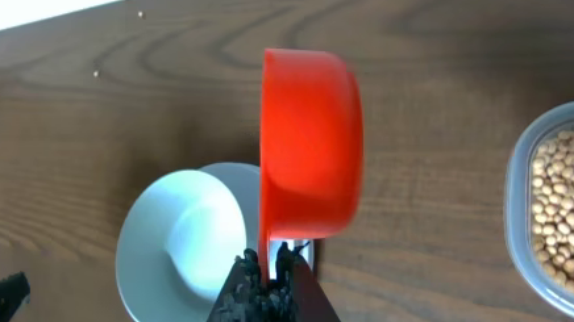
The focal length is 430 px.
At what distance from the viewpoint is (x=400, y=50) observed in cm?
37.4

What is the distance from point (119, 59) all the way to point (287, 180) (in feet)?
1.69

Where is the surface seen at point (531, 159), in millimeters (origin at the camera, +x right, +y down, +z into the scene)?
(137, -1, 249)

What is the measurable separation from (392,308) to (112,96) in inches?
15.86

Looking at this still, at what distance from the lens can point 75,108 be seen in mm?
544

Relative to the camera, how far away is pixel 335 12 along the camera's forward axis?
414mm

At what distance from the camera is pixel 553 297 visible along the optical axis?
0.22 m

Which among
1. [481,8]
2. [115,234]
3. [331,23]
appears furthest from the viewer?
[115,234]

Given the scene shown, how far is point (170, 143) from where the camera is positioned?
0.46 meters

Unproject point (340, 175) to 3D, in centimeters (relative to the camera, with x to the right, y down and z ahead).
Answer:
(1.1, 0.3, 8.8)

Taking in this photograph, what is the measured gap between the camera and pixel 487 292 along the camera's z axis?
0.982ft

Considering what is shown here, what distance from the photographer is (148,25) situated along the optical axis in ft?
1.73

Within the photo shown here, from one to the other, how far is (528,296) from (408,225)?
86 millimetres

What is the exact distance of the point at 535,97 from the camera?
12.59 inches

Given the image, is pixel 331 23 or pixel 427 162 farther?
pixel 331 23

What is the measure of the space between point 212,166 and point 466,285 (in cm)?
21.7

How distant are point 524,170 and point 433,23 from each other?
0.17 m

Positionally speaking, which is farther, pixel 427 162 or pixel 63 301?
pixel 63 301

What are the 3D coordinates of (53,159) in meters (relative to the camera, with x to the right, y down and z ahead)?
(-0.304, -0.002, 0.534)

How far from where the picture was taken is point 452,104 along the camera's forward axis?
1.126 ft

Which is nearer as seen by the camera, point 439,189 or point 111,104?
point 439,189

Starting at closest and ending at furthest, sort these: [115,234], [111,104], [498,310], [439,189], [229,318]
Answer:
[229,318], [498,310], [439,189], [115,234], [111,104]

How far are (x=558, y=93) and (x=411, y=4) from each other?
0.462 feet
